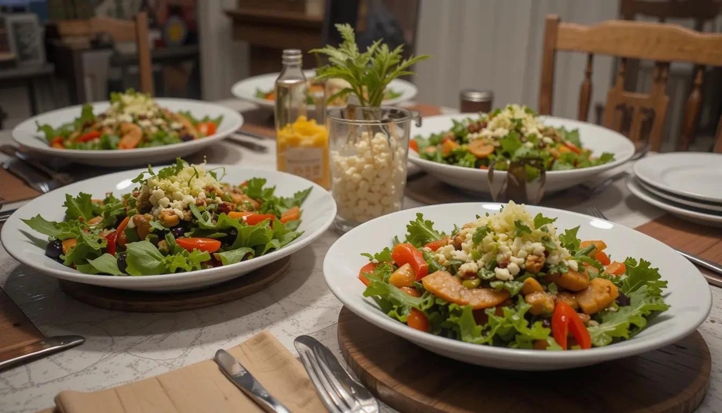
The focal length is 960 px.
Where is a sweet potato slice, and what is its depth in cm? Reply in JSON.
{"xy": [462, 292], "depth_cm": 72.4}
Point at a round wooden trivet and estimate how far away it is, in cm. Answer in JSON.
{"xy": [177, 298], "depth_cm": 81.9}
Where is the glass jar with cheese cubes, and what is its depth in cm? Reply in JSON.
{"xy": [298, 126], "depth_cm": 106.9}
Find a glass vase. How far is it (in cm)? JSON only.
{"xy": [368, 161], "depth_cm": 95.0}
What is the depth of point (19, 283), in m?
0.856
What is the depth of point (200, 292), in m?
0.829
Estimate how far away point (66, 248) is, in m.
0.834
